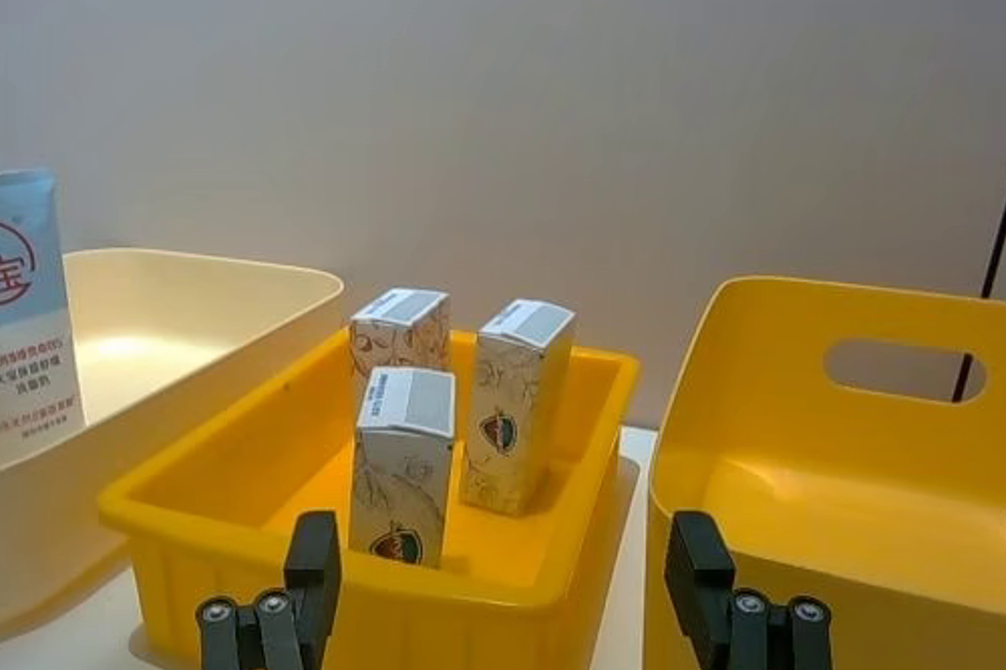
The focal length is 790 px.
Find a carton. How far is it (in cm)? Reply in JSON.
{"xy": [522, 347], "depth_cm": 37.7}
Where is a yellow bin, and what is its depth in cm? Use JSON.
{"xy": [938, 520], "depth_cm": 42.6}
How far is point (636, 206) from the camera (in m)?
0.486
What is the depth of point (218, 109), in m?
0.569
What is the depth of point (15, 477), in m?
0.307
